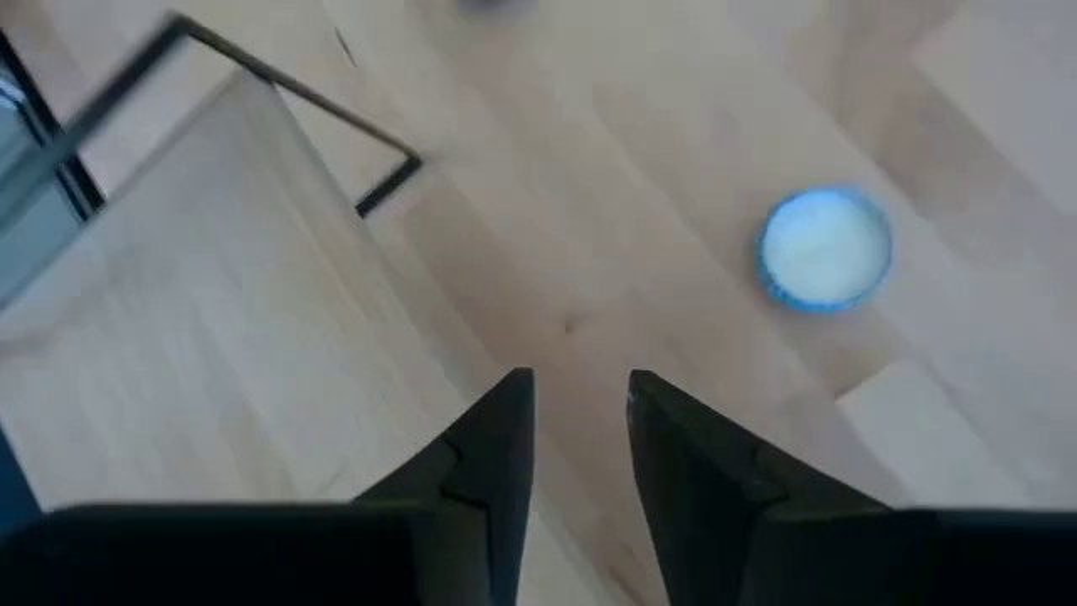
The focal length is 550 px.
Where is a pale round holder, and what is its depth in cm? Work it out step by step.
Pixel: (823, 246)
Edges: (823, 187), (823, 312)
Apparent size = 312 - 187 = 125 px
Actual size ~ 6.0 cm
Depth = focal length * actual size / apparent size = 550 * 6.0 / 125 = 26.4 cm
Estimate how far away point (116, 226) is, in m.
0.23
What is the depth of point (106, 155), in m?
0.43
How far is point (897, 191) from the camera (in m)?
0.28
